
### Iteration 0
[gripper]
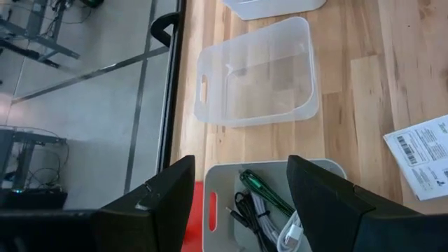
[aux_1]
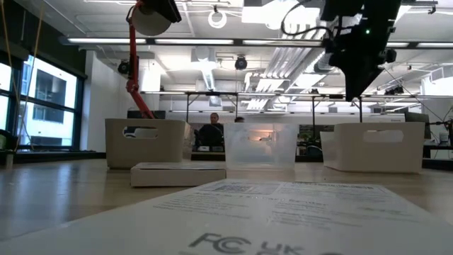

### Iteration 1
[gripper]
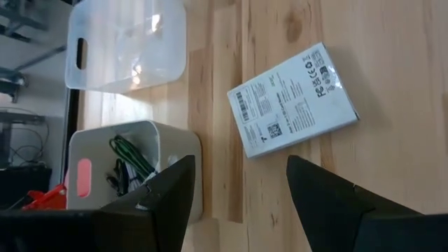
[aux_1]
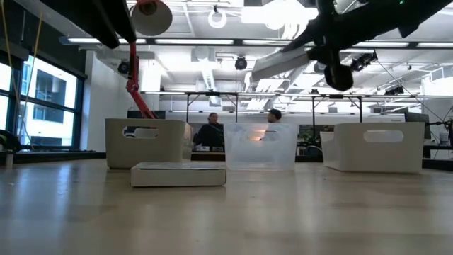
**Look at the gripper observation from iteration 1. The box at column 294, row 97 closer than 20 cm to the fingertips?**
Yes

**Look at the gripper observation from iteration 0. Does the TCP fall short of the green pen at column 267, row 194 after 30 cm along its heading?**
No

